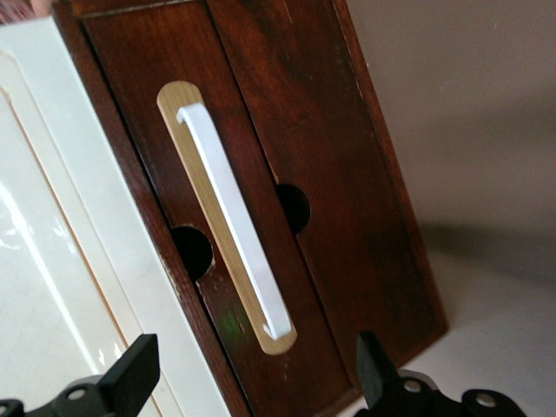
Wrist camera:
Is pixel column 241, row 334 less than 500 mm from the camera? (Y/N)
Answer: Y
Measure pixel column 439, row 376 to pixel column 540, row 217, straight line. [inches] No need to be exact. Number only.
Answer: 9
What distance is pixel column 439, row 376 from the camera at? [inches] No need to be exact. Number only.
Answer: 14
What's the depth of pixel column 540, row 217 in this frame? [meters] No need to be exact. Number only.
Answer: 0.20
